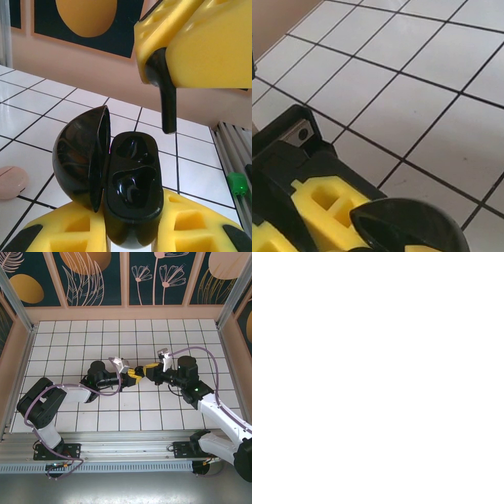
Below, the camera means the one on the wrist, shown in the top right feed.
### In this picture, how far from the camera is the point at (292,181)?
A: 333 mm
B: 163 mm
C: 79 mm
B

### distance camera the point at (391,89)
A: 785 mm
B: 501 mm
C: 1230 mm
B

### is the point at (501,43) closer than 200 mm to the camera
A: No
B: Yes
A

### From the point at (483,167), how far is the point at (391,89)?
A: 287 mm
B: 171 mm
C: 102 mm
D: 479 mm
B

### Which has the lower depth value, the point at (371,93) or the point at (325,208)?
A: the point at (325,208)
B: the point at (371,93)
A

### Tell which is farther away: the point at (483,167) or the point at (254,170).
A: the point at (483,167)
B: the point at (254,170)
A

